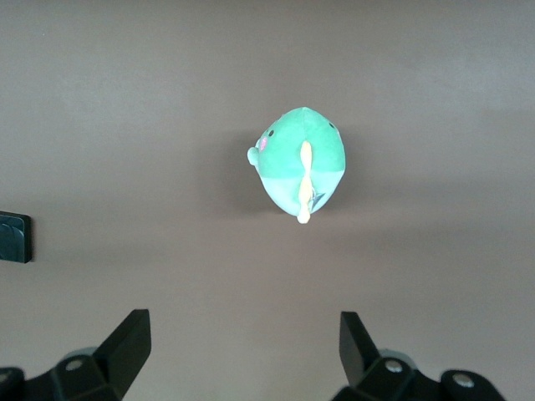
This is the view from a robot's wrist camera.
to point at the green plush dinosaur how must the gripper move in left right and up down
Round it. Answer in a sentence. The alignment correction needed for the green plush dinosaur in the gripper frame is 4 centimeters to the right and 8 centimeters up.
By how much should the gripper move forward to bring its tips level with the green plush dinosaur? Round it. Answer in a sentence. To be level with the green plush dinosaur, the gripper must still advance 19 centimeters.
